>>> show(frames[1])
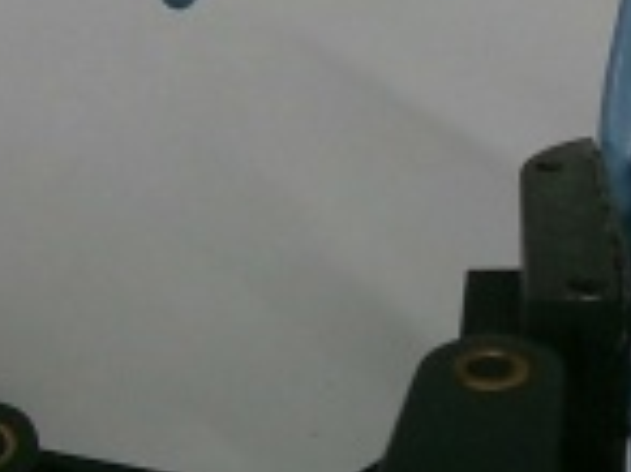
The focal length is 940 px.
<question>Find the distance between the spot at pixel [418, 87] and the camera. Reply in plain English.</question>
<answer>The spot at pixel [418, 87] is at a depth of 19.4 centimeters.</answer>
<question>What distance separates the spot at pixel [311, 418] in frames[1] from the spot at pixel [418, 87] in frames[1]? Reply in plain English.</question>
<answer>The real-world distance between the spot at pixel [311, 418] in frames[1] and the spot at pixel [418, 87] in frames[1] is approximately 6.9 centimeters.</answer>
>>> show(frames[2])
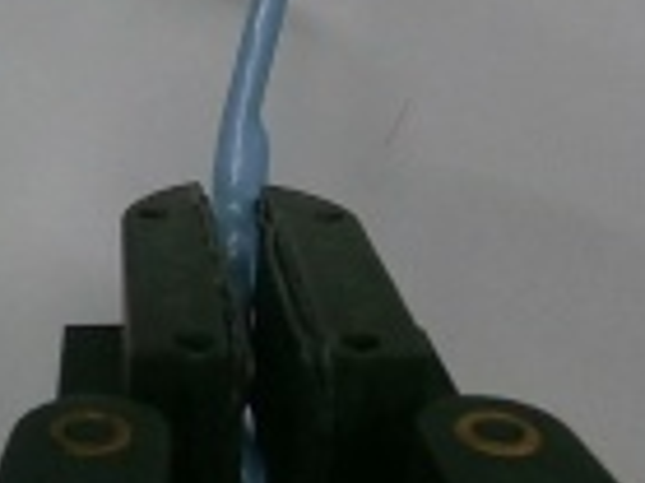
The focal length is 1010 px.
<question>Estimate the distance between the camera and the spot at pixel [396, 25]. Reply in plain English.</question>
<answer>The z-distance from the camera to the spot at pixel [396, 25] is 14.4 centimeters.</answer>
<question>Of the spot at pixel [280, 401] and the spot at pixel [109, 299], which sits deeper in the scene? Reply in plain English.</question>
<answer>Between the spot at pixel [280, 401] and the spot at pixel [109, 299], the more distant from the lens is the spot at pixel [109, 299].</answer>
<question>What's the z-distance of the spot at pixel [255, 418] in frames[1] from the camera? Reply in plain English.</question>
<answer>The spot at pixel [255, 418] in frames[1] lies at roughly 17.7 centimeters from the camera.</answer>
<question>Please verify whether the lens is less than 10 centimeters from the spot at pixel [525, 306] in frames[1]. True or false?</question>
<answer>True</answer>
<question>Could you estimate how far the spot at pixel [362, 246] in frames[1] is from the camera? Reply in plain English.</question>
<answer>The range from the camera to the spot at pixel [362, 246] in frames[1] is 18.4 centimeters.</answer>
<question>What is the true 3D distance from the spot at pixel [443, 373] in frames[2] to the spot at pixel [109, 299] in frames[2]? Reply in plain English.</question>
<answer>The spot at pixel [109, 299] in frames[2] lies at a distance from the spot at pixel [443, 373] in frames[2] of about 6.3 centimeters.</answer>
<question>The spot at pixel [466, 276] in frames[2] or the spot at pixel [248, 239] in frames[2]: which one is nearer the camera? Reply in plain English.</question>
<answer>The spot at pixel [466, 276] in frames[2] and the spot at pixel [248, 239] in frames[2] differ in depth, and the closer of them is the spot at pixel [248, 239] in frames[2].</answer>
